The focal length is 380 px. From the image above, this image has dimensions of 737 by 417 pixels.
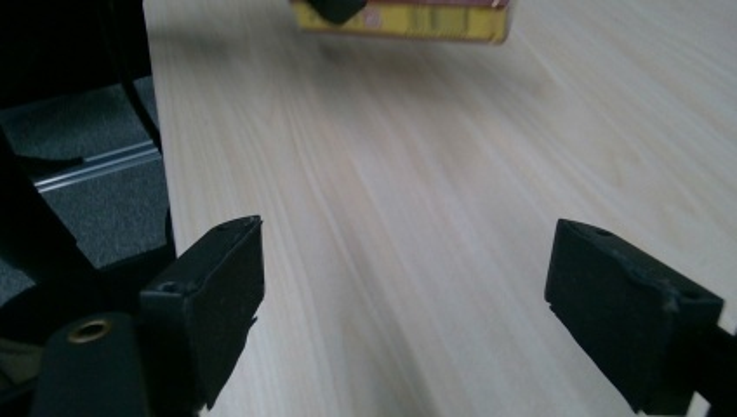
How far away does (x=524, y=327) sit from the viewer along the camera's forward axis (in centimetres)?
17.0

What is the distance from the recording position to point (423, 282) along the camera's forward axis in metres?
0.18

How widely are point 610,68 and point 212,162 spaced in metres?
0.27

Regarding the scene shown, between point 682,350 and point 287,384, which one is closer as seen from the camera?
point 682,350

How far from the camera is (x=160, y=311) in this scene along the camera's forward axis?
0.06m

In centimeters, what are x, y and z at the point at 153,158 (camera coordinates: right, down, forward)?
(-61.6, -14.2, 108.2)

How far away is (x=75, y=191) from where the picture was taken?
1.03 meters

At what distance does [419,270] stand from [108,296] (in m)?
0.25

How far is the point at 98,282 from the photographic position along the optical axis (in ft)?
0.96

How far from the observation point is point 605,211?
0.20m

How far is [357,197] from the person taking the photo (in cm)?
21.3

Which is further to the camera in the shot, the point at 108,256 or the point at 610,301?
the point at 108,256

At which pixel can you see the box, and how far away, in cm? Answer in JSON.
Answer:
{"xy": [409, 19], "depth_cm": 20.0}

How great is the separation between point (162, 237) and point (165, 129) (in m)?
0.81

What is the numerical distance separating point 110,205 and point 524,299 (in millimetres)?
1125

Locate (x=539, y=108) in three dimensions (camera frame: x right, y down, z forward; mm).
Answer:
(111, -64, 243)

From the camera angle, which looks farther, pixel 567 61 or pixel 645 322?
pixel 567 61

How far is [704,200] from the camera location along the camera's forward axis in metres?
0.20
